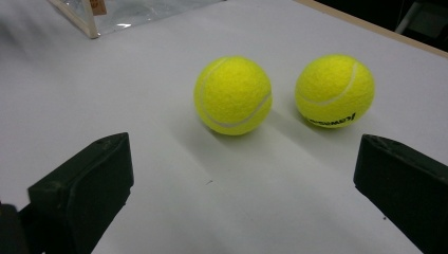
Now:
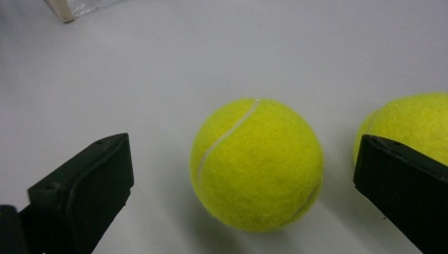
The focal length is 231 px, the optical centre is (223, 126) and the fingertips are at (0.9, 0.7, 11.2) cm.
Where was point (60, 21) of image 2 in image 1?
[88, 38]
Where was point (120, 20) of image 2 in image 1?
[133, 37]
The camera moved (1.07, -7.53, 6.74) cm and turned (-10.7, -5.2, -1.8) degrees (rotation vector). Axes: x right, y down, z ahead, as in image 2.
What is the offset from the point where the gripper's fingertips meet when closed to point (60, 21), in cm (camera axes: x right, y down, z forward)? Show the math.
Same point in image 1: (88, 38)
Lens distortion: small
With the camera's turn undone = (88, 38) rotated by (10.7, 5.2, 1.8) degrees = (107, -14)
Parallax in x = 107 - 60 = 47 px
Pixels from centre = 107 - 223 = -116 px
Depth = (focal length * move right - pixels from centre * move ahead) / parallax = (231 * 1.07 - (-116) * 6.74) / 47 = (247.17 - (-781.84)) / 47 = 1029.01 / 47 = 21.9 cm
Right of the camera ≈ -15.6 cm
Down from the camera ≈ -10.1 cm
From the fingertips = (right, down, depth) - fingertips = (-15.6, -10.1, 21.9) - (0.9, 0.7, 11.2) = (-16.5, -10.8, 10.7) cm
Is that point where the fingertips would close? no
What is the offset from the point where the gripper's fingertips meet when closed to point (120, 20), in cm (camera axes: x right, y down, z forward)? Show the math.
Same point in image 1: (133, 37)
Lens distortion: small
With the camera's turn undone = (133, 37) rotated by (10.7, 5.2, 1.8) degrees = (153, -16)
Parallax in y = -16 - 20 = -36 px
Pixels from centre = -16 - 126 = -142 px
Depth = (focal length * move down - pixels from centre * move ahead) / parallax = (231 * (-7.53) - (-142) * 6.74) / (-36) = (-1739.43 - (-957.08)) / (-36) = -782.35 / (-36) = 21.7 cm
Right of the camera = (x - centre x) * depth / focal length = (120 - 223) * 21.7 / 231 = -9.7 cm
Down from the camera = (y - centre y) * depth / focal length = (20 - 126) * 21.7 / 231 = -10.0 cm
From the fingertips = (right, down, depth) - fingertips = (-9.7, -10.0, 21.7) - (0.9, 0.7, 11.2) = (-10.6, -10.7, 10.5) cm
Is that point where the fingertips would close? no
